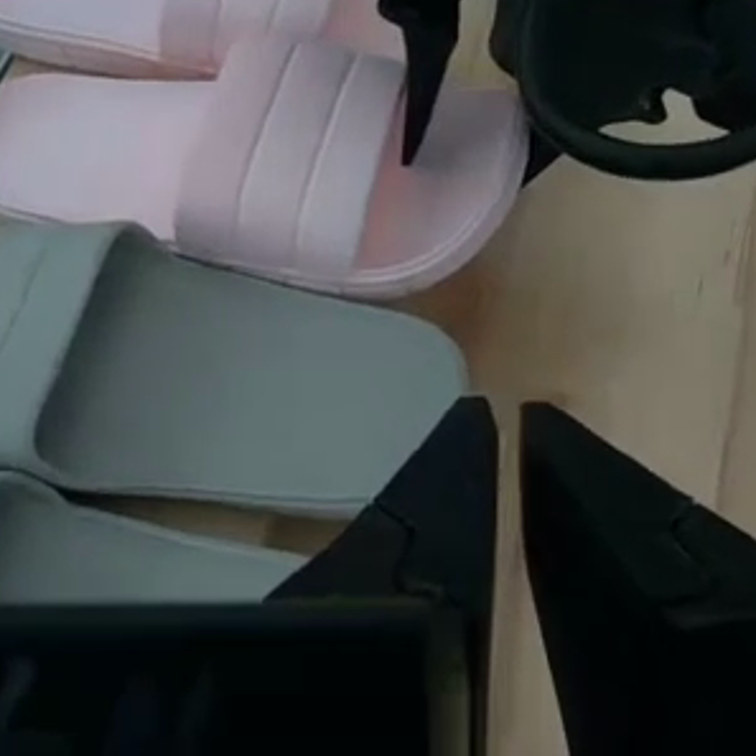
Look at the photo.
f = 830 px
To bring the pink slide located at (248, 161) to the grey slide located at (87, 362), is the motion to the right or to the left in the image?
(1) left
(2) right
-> 1
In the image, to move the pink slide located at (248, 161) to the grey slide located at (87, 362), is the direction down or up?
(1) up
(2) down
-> 2
